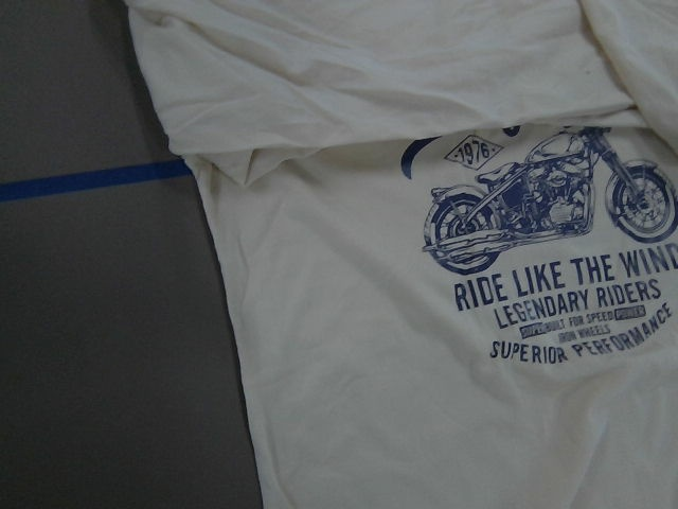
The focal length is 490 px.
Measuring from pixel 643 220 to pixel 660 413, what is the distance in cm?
13.3

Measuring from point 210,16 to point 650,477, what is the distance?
405 mm

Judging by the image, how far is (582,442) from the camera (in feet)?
1.051

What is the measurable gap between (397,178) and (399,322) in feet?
0.293

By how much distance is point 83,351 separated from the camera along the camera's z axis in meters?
0.269

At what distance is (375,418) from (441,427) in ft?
0.146

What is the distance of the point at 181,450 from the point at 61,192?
15.8 centimetres

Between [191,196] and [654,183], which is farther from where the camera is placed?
[654,183]

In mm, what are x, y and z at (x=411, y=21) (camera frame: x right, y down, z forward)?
(45, -148, 309)

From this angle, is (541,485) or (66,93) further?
(541,485)

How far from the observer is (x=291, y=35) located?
0.953ft

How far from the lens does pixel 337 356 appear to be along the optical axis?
29.1 centimetres

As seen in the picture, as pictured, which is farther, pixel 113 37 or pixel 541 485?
pixel 541 485

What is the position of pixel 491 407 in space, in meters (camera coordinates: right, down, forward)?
(0.097, 0.096, 0.316)

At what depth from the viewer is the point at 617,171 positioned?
33.4 cm

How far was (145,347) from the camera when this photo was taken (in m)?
0.274

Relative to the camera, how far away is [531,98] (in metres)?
0.318

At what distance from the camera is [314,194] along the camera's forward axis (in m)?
0.291

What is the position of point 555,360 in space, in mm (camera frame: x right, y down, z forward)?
(143, 68, 326)

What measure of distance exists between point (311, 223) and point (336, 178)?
31 millimetres

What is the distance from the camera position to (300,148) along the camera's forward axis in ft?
0.936

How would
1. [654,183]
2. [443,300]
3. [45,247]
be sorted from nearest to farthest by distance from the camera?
1. [45,247]
2. [443,300]
3. [654,183]

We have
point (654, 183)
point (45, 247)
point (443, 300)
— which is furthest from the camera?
point (654, 183)
